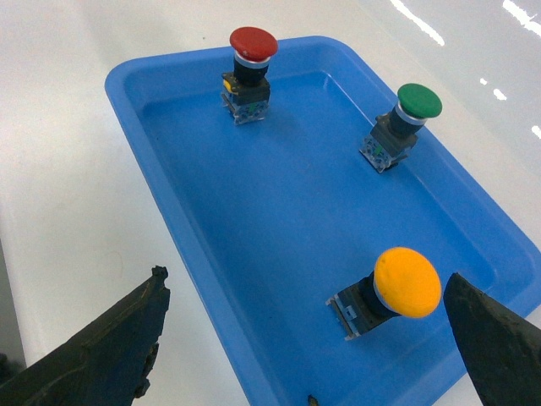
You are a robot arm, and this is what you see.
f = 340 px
How far would the fingers have to move in a straight line to touch the yellow button near <397, 288> in mm? Reply in plain English. -> Right now, the yellow button near <397, 288> is 89mm from the gripper tips.
